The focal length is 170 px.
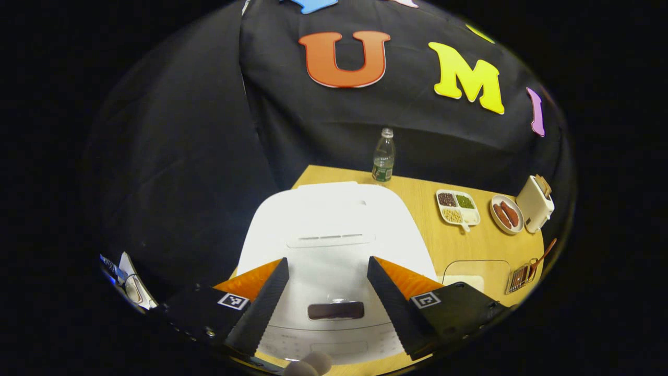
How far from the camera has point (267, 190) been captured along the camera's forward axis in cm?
73.9

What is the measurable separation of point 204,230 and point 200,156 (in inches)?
13.28

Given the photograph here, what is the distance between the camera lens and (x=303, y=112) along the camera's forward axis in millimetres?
516

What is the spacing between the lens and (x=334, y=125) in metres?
0.526

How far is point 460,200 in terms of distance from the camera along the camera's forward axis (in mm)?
386

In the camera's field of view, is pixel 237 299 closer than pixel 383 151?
Yes

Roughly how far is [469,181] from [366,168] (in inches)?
18.52

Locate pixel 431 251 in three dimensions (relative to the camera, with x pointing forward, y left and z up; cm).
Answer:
(28.7, -21.1, -15.1)

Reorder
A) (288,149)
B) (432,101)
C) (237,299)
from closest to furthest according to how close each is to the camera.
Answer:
1. (237,299)
2. (432,101)
3. (288,149)

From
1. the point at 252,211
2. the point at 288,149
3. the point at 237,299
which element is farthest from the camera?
the point at 252,211

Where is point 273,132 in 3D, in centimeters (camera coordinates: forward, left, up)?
(58.9, 23.2, 25.1)

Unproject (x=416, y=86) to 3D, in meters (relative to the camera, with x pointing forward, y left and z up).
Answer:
(0.385, -0.265, 0.370)

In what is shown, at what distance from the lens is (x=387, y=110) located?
461mm

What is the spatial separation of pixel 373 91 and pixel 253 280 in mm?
576

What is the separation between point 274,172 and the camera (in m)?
0.719

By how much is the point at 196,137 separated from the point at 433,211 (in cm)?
77.2

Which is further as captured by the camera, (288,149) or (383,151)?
(288,149)

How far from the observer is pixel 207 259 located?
0.532 meters

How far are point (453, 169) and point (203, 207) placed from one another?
983 mm

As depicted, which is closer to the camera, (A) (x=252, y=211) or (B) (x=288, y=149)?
(B) (x=288, y=149)

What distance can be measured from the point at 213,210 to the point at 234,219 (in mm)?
114

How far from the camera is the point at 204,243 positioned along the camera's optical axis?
20.42 inches

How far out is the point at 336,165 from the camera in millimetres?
626
